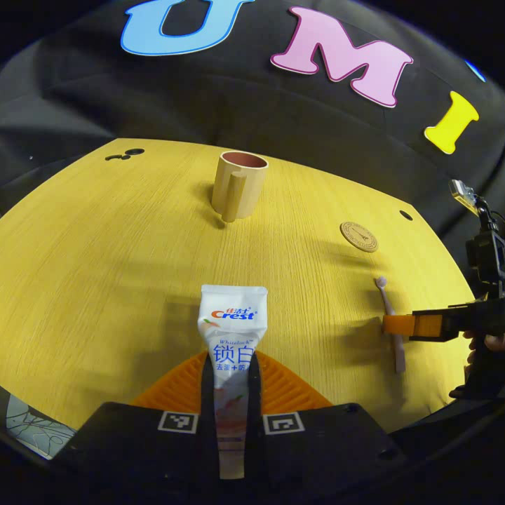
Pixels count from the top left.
the beige handled cup at (236, 209) aperture needed = 2.8 inches.
nearer to lens (the round cork coaster at (358, 236) / the toothbrush at (379, 281)) = The toothbrush.
depth to the beige handled cup at (236, 209) = 12.0 inches.
